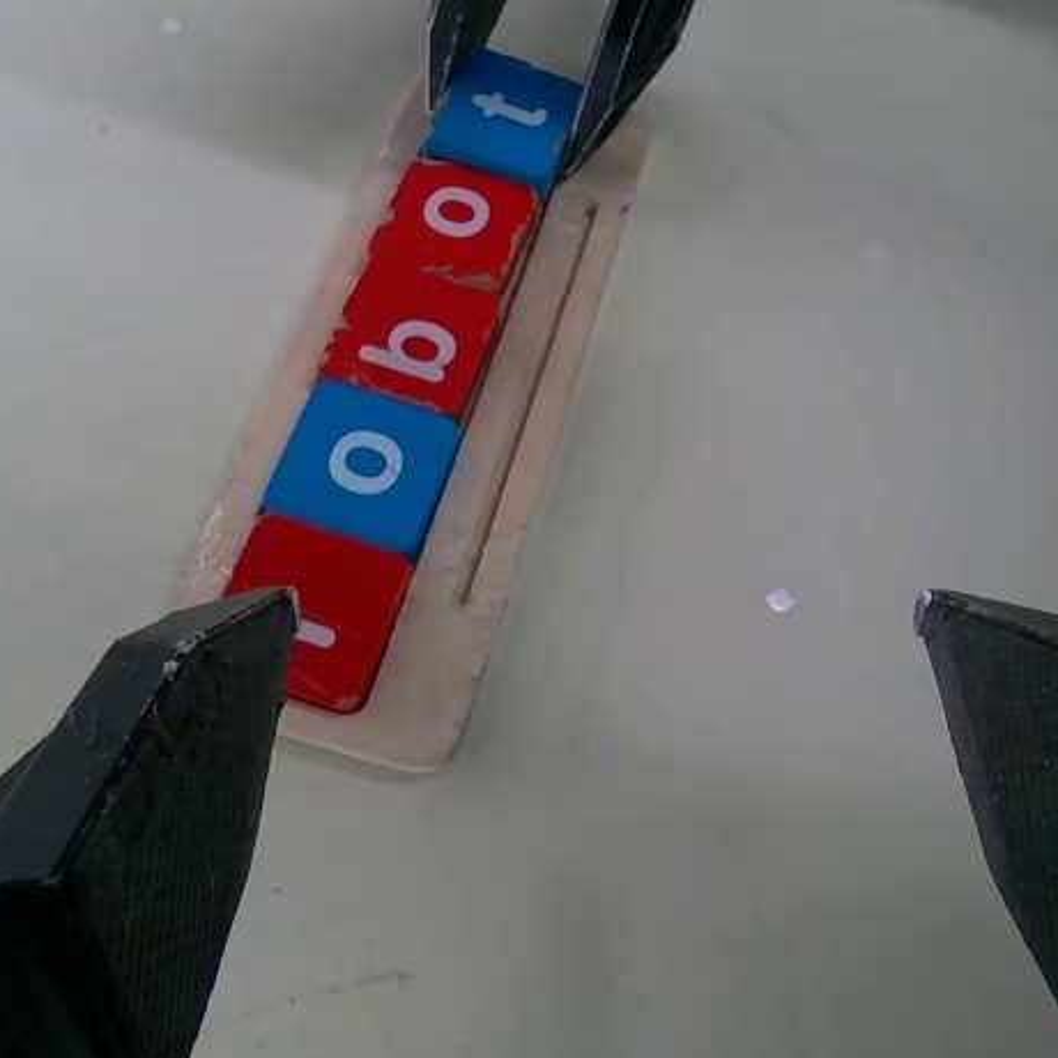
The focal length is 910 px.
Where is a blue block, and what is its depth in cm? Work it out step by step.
Pixel: (504, 120)
Opposite edges: (447, 99), (567, 139)
Size in pixels = √((567 − 447)² + (139 − 99)²) = 126 px
Physical size ≈ 2.9 cm
Depth = focal length × physical size / size in pixels = 910 × 2.9 / 126 = 20.9 cm
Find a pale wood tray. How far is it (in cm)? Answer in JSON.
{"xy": [412, 723], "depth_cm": 16.6}
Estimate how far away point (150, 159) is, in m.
0.212
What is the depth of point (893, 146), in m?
0.234
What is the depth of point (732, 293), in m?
0.212
